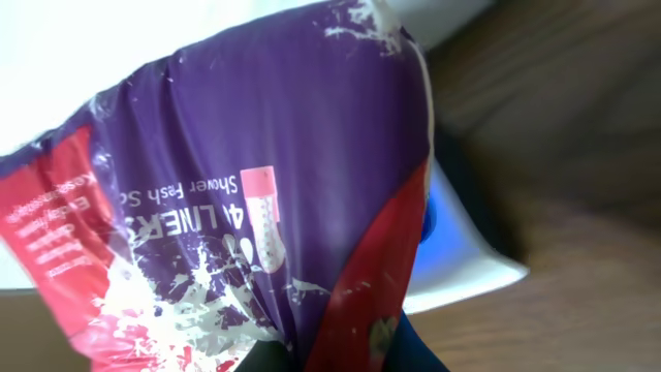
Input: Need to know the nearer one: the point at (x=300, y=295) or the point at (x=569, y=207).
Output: the point at (x=300, y=295)
